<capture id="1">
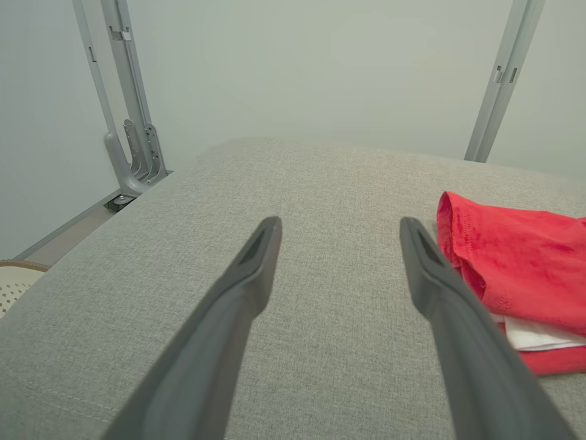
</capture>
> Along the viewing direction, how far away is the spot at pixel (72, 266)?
31.3cm
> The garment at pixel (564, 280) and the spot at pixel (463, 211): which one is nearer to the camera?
the garment at pixel (564, 280)
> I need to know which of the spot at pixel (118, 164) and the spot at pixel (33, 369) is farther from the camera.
the spot at pixel (118, 164)
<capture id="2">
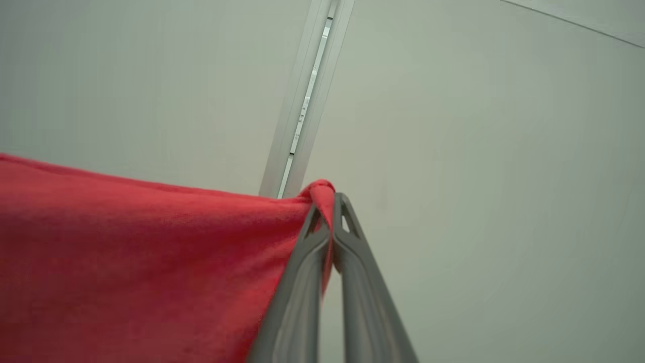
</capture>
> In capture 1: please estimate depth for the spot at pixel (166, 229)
34.2cm
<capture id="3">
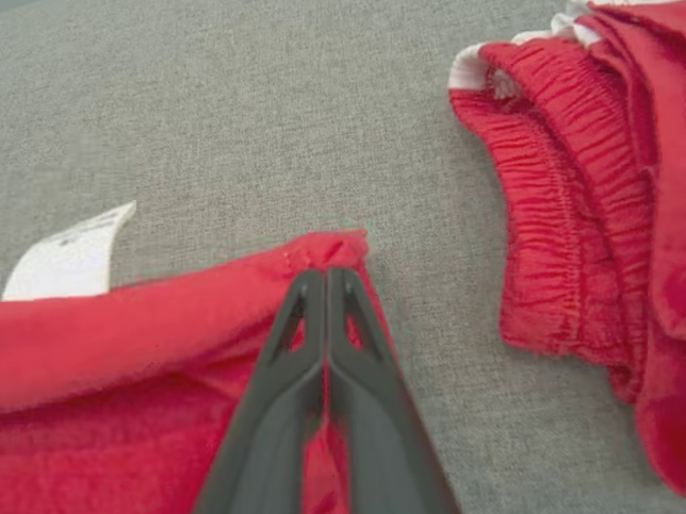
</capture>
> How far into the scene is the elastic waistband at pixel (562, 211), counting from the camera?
14.8cm
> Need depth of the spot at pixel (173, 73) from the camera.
23.8cm
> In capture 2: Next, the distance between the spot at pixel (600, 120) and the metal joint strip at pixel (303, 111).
65.2cm
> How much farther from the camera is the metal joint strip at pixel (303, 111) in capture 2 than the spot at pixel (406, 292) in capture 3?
36.1cm
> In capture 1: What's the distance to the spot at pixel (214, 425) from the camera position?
6.3cm
